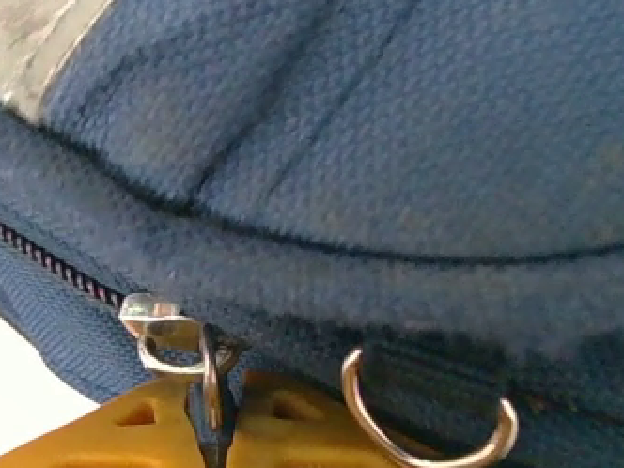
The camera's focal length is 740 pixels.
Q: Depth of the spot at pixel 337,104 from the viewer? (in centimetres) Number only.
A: 7.1
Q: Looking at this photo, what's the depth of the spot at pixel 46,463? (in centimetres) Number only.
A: 7.1
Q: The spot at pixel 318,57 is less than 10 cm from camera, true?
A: yep
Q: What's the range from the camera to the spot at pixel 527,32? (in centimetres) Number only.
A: 7.0
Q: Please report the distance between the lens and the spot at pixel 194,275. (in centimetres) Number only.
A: 7.3
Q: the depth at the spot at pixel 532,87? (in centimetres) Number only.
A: 7.0
